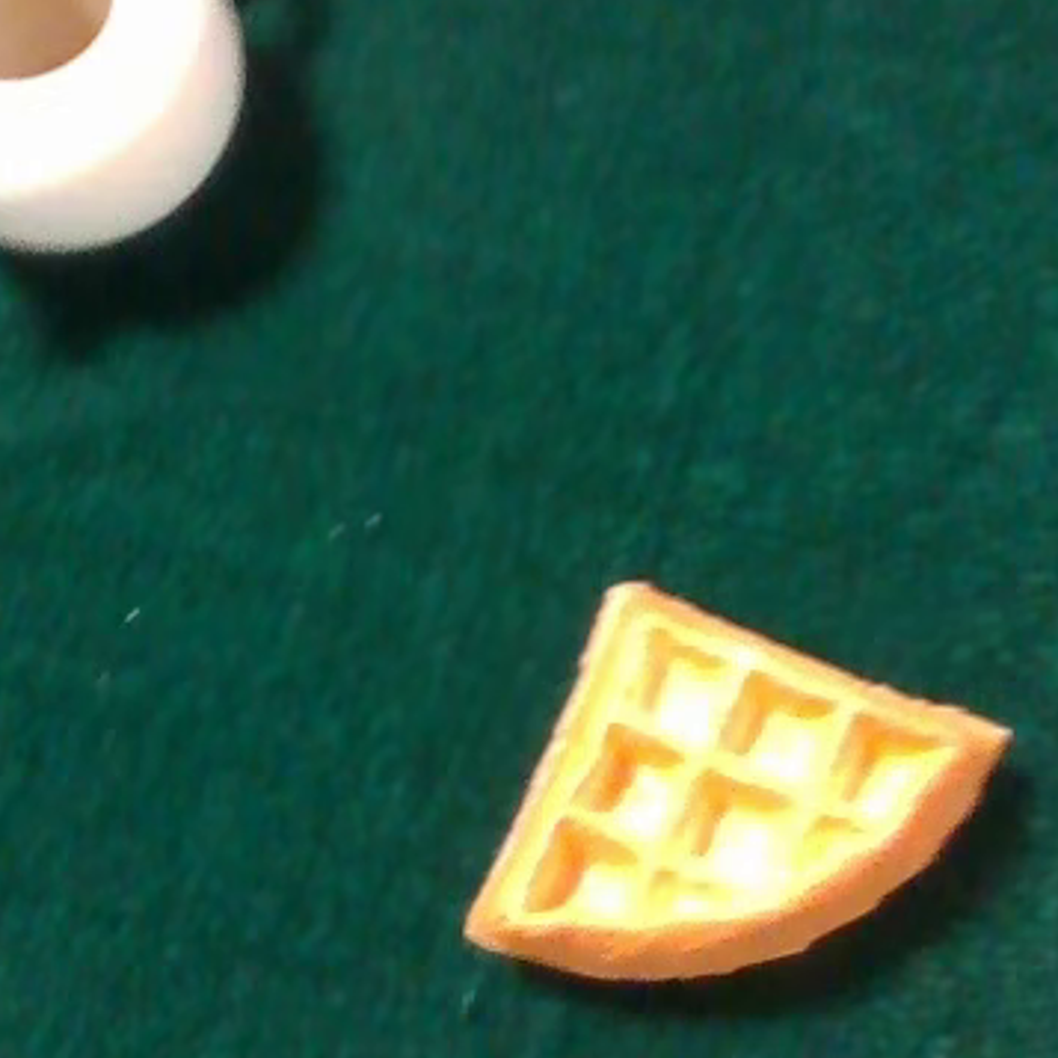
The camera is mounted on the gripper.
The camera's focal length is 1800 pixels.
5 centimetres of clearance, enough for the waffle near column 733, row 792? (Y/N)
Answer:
N
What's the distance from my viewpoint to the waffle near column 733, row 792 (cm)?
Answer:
36.5 centimetres
